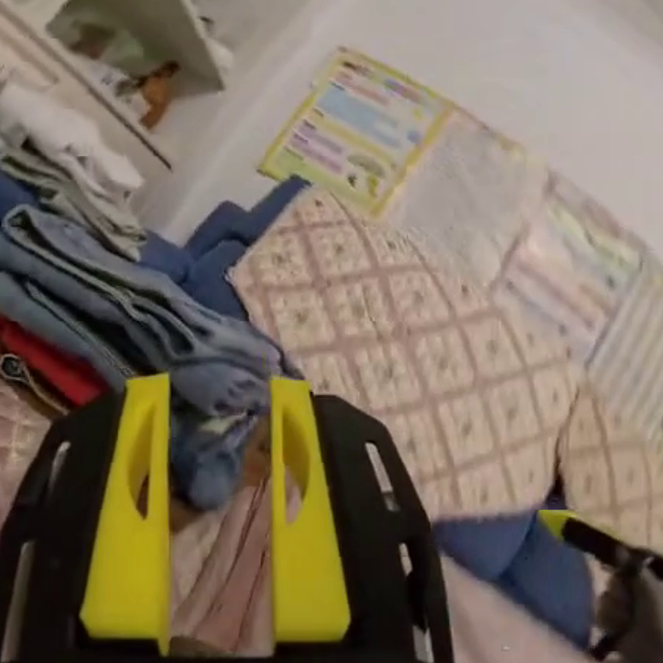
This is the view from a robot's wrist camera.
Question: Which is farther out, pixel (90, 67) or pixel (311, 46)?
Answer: Pixel (311, 46)

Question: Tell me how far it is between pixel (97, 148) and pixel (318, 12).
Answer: Roughly 1.7 metres

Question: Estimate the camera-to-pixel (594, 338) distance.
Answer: Roughly 1.8 metres

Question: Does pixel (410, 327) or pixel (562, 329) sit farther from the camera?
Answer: Pixel (562, 329)

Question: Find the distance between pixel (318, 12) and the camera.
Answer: Roughly 1.8 metres

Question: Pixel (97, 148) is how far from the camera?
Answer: Roughly 0.6 metres

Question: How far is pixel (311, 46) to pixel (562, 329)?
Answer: Roughly 1.8 metres

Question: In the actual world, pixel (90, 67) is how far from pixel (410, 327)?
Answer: Roughly 1.3 metres

